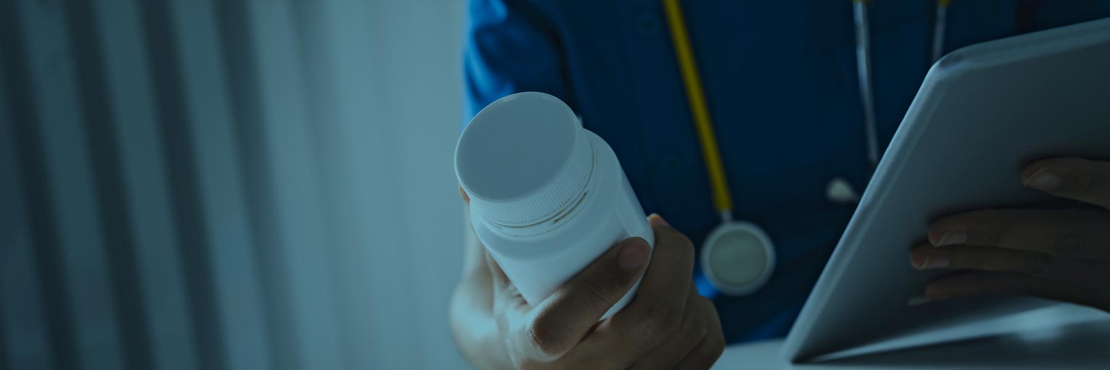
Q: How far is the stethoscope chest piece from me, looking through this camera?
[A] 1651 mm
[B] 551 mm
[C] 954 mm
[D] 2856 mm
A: [B] 551 mm
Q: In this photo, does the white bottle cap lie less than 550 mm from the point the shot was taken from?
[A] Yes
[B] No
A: [A] Yes
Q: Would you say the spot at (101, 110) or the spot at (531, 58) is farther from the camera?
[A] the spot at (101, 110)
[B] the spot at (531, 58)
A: [A] the spot at (101, 110)
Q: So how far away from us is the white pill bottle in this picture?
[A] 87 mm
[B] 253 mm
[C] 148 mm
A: [B] 253 mm
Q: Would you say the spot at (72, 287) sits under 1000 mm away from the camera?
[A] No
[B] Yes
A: [B] Yes
